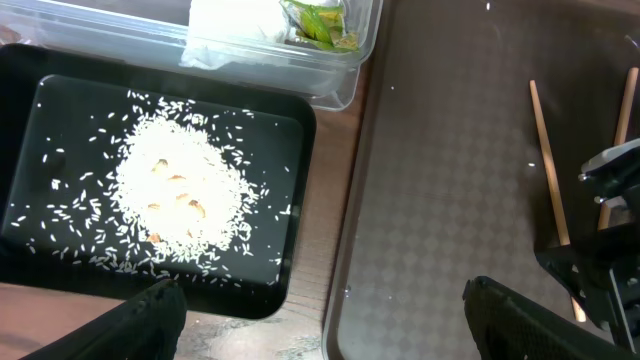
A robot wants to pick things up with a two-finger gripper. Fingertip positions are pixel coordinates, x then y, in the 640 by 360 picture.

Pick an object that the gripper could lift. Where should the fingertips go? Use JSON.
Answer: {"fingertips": [[251, 282], [258, 328]]}

